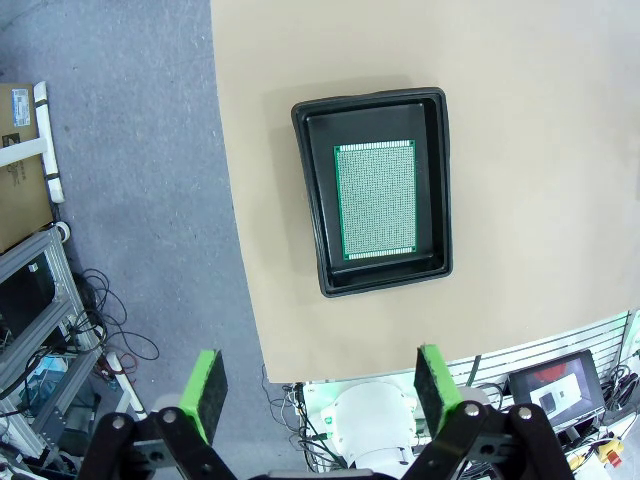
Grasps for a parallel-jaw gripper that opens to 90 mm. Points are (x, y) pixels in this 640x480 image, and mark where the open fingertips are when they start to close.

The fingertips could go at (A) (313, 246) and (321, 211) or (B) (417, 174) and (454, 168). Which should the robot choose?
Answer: B

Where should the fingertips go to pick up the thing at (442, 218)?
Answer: [[294, 205], [332, 191]]

